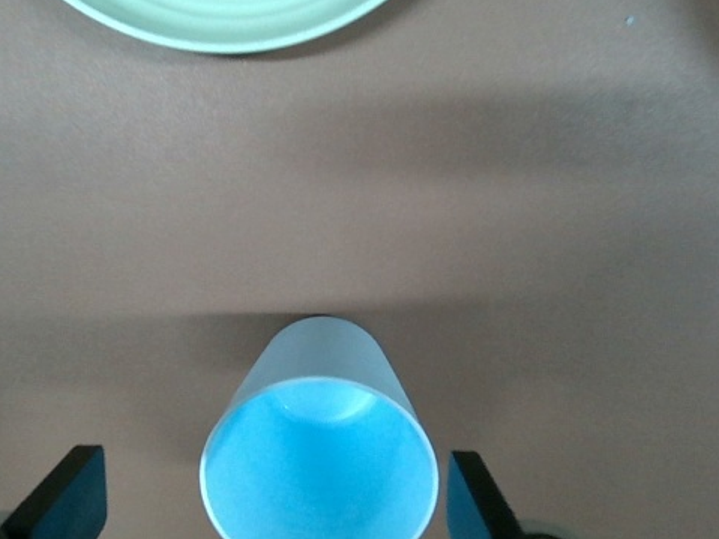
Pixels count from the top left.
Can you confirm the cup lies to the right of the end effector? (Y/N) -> Y.
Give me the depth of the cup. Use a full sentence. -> In this image, the depth of the cup is roughly 24.4 cm.
